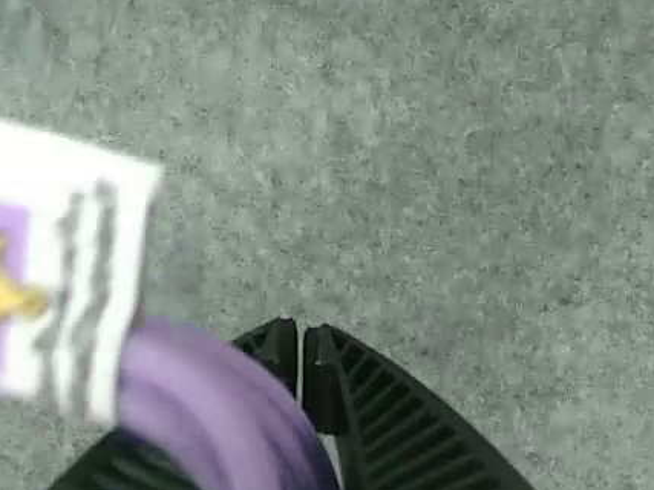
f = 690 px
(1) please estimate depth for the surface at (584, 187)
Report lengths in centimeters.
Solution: Approximately 25.2 centimeters
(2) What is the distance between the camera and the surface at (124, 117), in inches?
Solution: Approximately 9.1 inches
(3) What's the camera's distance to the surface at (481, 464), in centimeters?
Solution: Approximately 9.2 centimeters
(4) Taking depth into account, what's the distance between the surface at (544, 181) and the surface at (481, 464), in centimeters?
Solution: Approximately 17.6 centimeters
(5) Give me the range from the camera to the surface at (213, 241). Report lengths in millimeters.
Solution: Approximately 239 millimeters
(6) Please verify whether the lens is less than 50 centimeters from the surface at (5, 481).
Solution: Yes
